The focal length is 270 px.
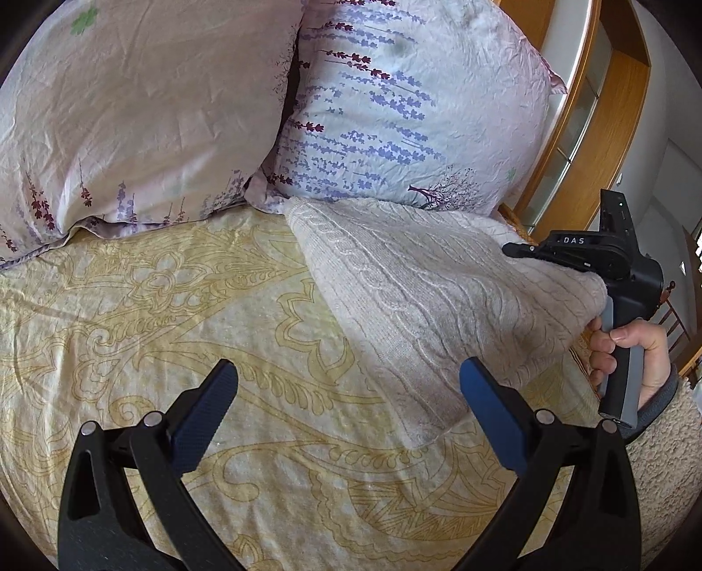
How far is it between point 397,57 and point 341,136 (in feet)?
0.360

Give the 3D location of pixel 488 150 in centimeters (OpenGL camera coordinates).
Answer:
(18.1, 17.6, -28.4)

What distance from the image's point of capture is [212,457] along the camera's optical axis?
0.101m

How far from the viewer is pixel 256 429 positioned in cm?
12.1

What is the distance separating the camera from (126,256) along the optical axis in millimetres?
176

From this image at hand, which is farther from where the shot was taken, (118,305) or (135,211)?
(135,211)

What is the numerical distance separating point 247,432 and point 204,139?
0.703 ft

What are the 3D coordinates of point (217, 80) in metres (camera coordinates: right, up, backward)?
(-0.105, 0.164, -0.148)

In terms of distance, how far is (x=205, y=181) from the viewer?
20.0 cm

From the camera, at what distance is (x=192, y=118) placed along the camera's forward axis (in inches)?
6.15

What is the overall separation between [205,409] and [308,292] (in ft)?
0.445

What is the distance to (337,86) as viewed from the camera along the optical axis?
21.5 cm

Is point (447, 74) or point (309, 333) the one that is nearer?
point (309, 333)

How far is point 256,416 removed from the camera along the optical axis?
0.127m

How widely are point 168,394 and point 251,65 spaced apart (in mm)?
249

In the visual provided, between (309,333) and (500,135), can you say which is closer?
(309,333)

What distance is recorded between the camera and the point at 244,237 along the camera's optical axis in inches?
9.22

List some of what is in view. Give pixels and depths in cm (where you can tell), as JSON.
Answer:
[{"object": "cream cable-knit sweater", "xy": [421, 280]}, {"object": "yellow patterned bedspread", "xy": [175, 307], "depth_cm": 16.1}]
